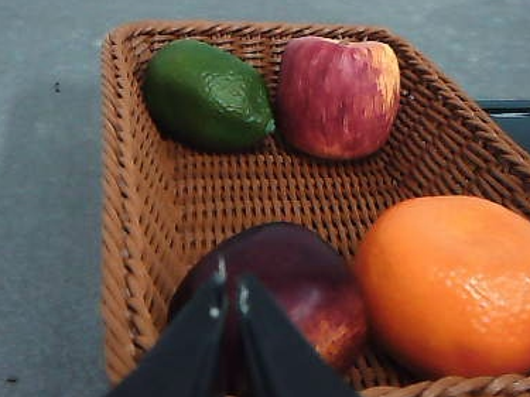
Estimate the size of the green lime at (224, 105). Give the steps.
Real size ≈ 8.0 cm
Endpoints: (146, 72), (273, 126)
Size in pixels = √((273 - 146)² + (126 - 72)²) = 138 px
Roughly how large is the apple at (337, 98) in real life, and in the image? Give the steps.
Real size ≈ 6.6 cm
Endpoints: (277, 94), (397, 103)
Size in pixels = √((397 - 277)² + (103 - 94)²) = 120 px
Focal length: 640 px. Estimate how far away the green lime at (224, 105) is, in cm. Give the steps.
Depth = focal length × real size / size in pixels = 640 × 8.0 / 138 = 37.1 cm
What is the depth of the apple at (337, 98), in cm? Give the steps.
Depth = focal length × real size / size in pixels = 640 × 6.6 / 120 = 35.2 cm
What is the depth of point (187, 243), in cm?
30.8
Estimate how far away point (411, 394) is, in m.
0.180
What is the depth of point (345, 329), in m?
0.208
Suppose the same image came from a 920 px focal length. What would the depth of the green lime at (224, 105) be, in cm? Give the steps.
Depth = focal length × real size / size in pixels = 920 × 8.0 / 138 = 53.3 cm
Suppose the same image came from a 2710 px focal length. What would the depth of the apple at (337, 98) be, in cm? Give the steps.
Depth = focal length × real size / size in pixels = 2710 × 6.6 / 120 = 149.1 cm
